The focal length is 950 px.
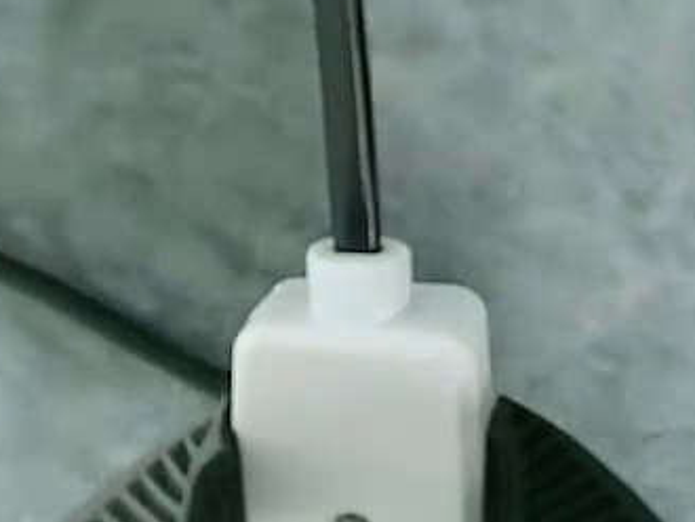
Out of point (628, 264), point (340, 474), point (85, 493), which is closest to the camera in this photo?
point (340, 474)

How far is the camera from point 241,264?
141 millimetres

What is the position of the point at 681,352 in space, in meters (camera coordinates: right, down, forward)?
(0.048, 0.013, 0.135)

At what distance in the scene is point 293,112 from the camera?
13.4 cm

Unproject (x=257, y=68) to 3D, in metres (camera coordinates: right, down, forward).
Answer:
(-0.013, -0.027, 0.134)

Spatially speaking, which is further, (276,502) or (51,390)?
(51,390)

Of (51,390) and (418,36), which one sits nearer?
(418,36)

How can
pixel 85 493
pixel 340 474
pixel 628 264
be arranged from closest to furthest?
pixel 340 474, pixel 628 264, pixel 85 493

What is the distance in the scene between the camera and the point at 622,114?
0.421 feet

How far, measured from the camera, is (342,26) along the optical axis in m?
0.10

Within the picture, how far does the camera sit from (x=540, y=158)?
13.1 centimetres

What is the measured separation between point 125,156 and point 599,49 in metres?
0.07

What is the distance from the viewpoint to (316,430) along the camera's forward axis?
11.1cm

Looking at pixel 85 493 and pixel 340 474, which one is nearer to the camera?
pixel 340 474

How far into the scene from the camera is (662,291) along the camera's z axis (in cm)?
13.4

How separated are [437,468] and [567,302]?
3.8cm

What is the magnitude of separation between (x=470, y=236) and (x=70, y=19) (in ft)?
0.21

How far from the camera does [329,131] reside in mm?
109

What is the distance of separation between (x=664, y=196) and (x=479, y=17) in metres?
0.04

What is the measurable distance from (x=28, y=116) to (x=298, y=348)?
0.06m

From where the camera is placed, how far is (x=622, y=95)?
12.8 cm

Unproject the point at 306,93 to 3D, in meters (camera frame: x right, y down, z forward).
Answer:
(-0.006, -0.023, 0.133)

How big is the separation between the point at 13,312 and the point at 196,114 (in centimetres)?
4.3
